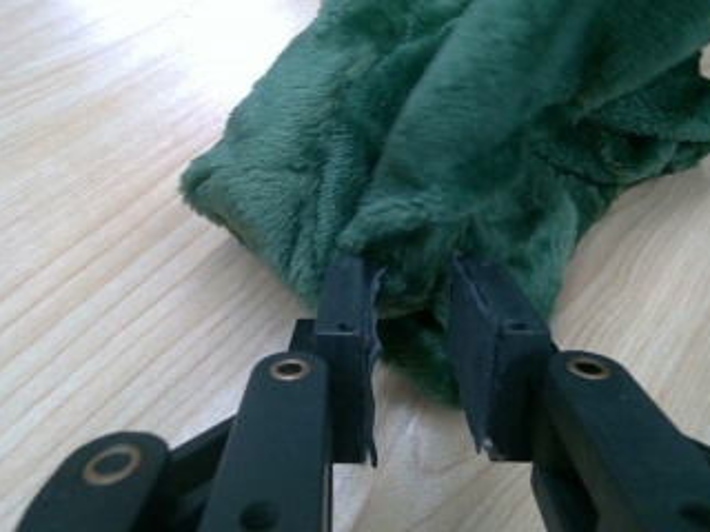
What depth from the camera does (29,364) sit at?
0.469ft

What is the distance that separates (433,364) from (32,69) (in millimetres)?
219

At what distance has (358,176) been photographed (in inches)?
4.57

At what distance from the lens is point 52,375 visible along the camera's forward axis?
141mm

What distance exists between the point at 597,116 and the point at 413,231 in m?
0.085

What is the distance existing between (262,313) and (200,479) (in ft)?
0.278

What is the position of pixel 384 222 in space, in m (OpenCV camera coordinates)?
(0.006, -0.008, 0.092)

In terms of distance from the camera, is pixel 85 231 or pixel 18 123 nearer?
pixel 85 231

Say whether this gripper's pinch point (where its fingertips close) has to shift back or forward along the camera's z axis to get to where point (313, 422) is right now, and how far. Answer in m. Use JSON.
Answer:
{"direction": "back", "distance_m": 0.054}

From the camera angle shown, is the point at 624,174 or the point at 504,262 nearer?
the point at 504,262

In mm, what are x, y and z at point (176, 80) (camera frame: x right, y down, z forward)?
(-76, -79, 205)

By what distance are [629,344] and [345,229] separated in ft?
0.320

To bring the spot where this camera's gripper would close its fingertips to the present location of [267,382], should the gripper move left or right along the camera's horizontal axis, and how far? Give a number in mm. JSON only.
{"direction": "left", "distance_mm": 23}

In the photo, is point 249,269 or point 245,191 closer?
point 245,191

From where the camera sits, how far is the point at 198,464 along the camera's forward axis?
0.066 metres

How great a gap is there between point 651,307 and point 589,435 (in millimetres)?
109

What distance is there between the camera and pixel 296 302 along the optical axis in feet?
0.493

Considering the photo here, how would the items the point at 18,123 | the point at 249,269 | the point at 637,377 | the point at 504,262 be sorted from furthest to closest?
1. the point at 18,123
2. the point at 249,269
3. the point at 637,377
4. the point at 504,262

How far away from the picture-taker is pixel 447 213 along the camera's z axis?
94 millimetres

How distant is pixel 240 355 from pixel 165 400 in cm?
2.4

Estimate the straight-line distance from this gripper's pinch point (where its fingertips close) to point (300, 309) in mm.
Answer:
45

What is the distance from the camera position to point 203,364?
0.141 metres

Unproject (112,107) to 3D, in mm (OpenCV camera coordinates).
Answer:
(-99, -65, 197)

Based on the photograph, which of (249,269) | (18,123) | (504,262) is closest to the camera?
(504,262)

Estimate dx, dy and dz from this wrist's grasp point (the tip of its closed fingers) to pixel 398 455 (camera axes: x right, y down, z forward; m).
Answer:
(0.000, 0.043, 0.013)

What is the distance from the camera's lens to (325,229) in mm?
100

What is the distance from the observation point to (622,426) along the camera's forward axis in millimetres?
57
